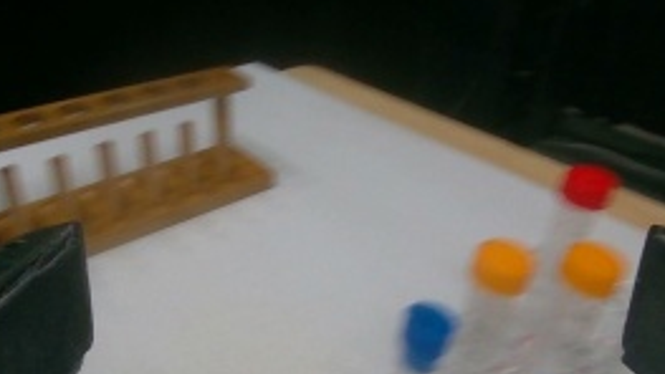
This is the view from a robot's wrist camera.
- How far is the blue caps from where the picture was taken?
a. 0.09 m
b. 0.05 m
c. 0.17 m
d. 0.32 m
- c
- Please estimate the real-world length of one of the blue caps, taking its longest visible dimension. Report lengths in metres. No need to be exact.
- 0.02 m
